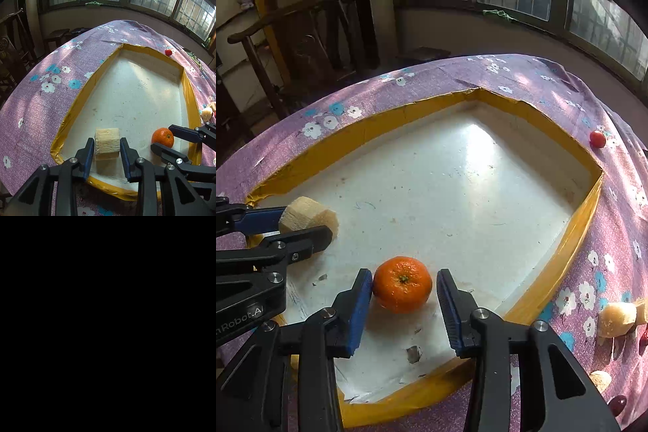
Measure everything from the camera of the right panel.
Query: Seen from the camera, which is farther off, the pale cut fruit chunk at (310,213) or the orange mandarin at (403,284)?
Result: The pale cut fruit chunk
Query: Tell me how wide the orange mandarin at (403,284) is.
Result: 1.3 inches
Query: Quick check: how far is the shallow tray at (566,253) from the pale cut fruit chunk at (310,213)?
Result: 6.9 inches
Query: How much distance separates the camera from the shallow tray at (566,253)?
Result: 3.9 inches
